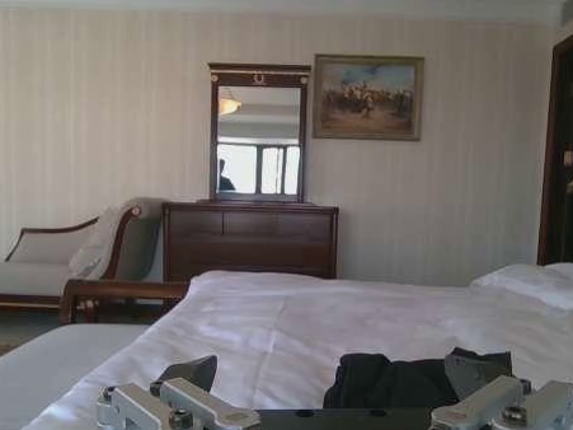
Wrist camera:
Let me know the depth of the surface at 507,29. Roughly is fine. 12 feet.
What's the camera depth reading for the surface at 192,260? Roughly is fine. 11 feet.
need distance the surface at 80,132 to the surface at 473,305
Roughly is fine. 11 feet.
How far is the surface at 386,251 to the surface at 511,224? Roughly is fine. 3 feet.
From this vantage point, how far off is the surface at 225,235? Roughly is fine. 11 feet.
